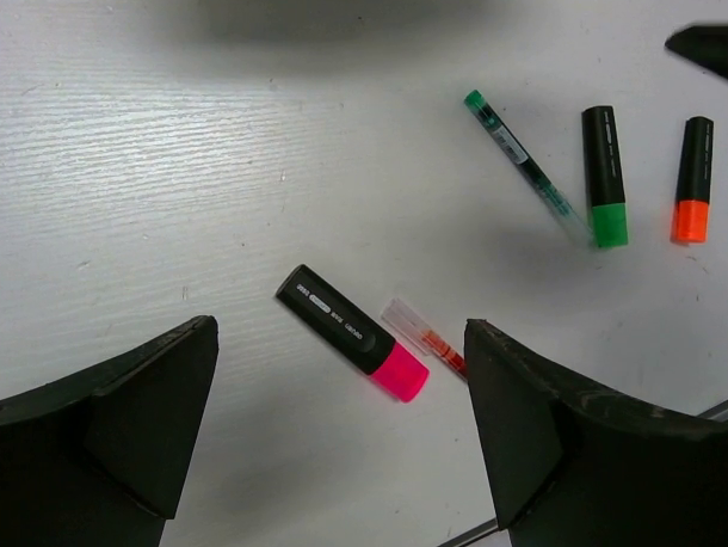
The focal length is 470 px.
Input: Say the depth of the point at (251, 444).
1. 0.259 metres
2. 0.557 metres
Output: 1
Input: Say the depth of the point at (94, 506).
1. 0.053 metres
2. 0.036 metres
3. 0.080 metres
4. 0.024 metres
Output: 3
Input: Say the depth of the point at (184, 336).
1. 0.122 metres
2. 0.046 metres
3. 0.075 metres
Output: 1
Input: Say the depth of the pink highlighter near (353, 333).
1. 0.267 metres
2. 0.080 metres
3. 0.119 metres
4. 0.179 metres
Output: 1
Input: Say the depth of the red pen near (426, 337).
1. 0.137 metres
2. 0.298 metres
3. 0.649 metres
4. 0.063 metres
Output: 2
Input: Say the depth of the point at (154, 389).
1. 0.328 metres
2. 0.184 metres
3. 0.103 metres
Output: 3
